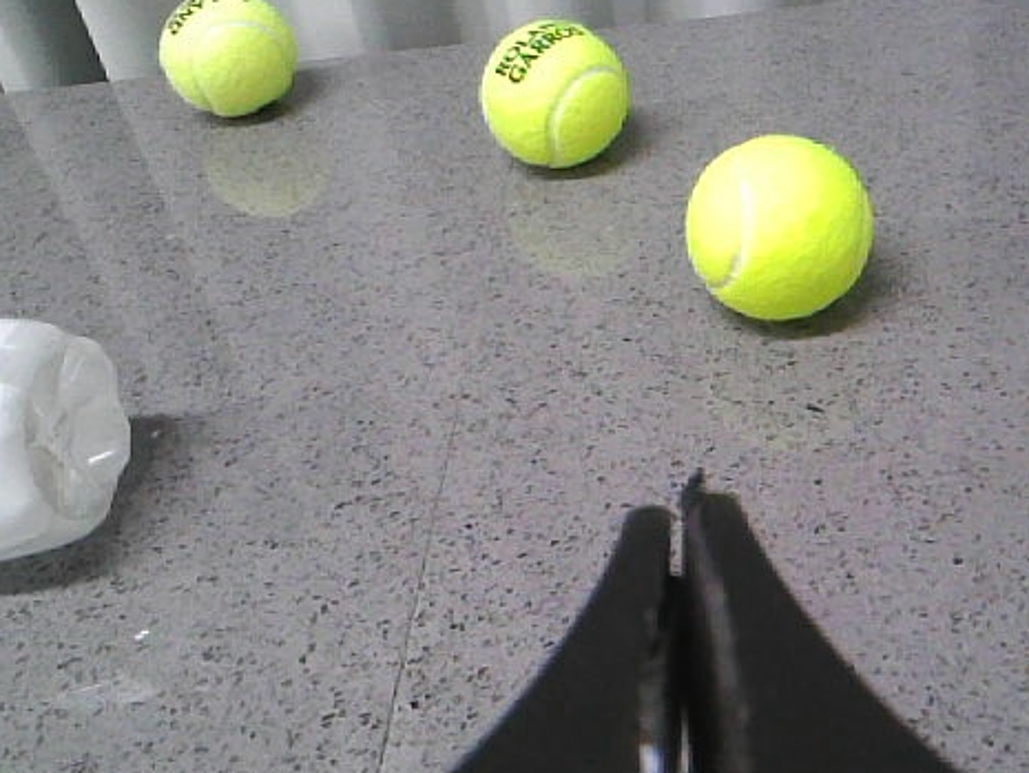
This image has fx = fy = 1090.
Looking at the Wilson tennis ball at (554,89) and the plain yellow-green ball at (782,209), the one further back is the Wilson tennis ball.
